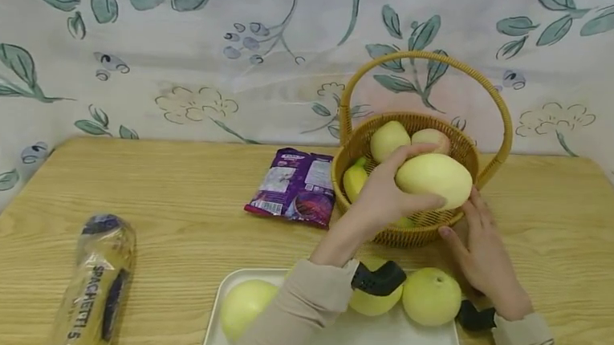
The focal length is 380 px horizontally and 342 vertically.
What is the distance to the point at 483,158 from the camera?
0.579 meters

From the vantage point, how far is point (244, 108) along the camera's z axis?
2.175ft

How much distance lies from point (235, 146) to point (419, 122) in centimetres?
33.8

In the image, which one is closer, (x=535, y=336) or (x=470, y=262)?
(x=535, y=336)

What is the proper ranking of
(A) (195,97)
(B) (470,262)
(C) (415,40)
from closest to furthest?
(B) (470,262), (C) (415,40), (A) (195,97)

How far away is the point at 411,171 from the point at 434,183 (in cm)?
3.0

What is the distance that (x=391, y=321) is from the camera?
0.492 meters

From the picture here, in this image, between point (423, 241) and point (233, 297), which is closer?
point (233, 297)

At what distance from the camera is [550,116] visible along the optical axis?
1.987ft

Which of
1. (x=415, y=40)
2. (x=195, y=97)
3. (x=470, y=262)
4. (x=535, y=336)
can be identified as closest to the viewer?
(x=535, y=336)

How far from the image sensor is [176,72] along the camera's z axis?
2.004 ft

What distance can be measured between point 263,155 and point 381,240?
0.274 m

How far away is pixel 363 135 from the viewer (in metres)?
0.651

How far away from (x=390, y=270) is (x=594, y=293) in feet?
1.137

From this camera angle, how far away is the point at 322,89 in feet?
2.053

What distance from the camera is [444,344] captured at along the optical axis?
1.536 feet

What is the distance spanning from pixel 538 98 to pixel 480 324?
0.404 m

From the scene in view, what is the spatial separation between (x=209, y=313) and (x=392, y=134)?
39.2 centimetres

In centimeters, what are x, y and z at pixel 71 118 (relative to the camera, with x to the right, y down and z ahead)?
(-38.9, -10.4, 70.8)

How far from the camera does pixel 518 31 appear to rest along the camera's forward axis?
0.491 meters

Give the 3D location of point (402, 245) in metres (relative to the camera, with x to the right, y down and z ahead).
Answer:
(0.143, 0.121, 0.567)

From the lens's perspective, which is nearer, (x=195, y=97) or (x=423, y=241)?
(x=423, y=241)

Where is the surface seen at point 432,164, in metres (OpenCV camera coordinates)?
(0.139, -0.009, 0.411)
